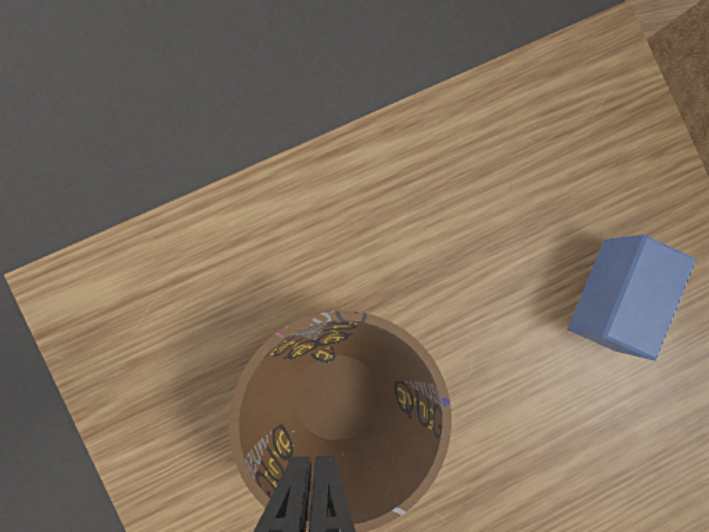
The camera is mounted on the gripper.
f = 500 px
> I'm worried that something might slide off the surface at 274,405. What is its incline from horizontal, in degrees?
55
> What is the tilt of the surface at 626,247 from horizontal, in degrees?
90
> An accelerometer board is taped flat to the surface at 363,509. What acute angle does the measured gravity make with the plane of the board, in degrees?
12
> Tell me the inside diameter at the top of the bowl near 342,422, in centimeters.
7.5
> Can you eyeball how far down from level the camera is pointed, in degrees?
85
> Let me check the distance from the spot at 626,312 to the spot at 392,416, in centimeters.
10.7
